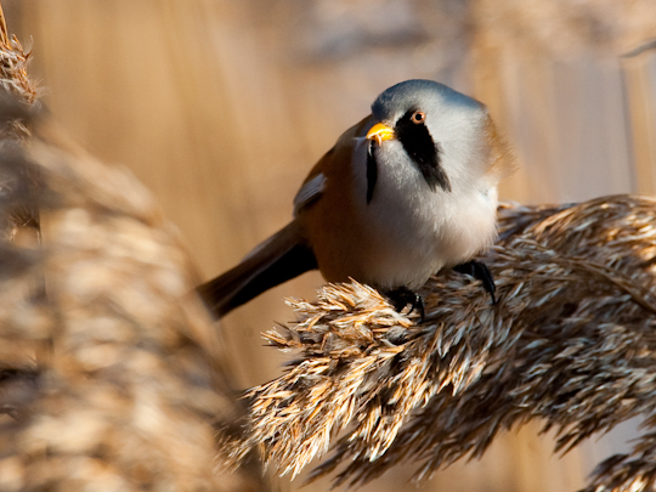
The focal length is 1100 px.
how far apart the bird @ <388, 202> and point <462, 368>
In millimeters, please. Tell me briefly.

Looks like 63 mm.

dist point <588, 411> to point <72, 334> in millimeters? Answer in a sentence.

The distance is about 117 mm.

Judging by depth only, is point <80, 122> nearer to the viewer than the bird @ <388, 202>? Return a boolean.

False

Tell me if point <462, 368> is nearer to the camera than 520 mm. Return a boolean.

True

